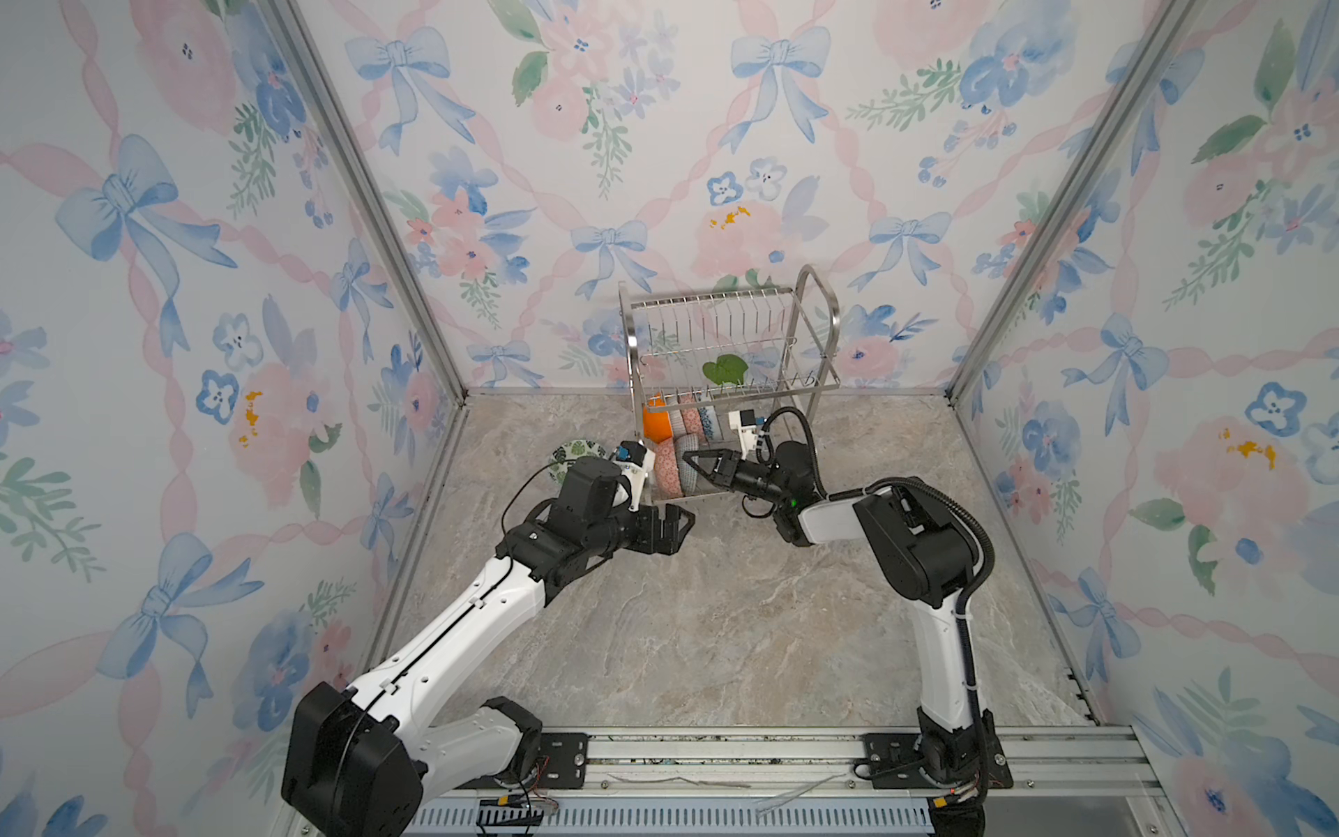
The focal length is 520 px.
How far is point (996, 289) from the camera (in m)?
1.057
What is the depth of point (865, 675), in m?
0.836
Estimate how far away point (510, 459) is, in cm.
110.8
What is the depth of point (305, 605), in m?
0.752
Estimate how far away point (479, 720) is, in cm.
61.4
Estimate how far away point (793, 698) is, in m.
0.813
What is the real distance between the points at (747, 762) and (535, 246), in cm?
95.6
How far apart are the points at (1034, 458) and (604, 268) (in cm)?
91.6
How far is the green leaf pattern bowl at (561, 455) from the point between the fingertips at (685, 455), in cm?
27.9
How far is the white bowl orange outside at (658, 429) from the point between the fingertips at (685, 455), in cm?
10.2
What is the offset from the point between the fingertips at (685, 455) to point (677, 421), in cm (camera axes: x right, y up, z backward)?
-1.4, 6.3, -7.0
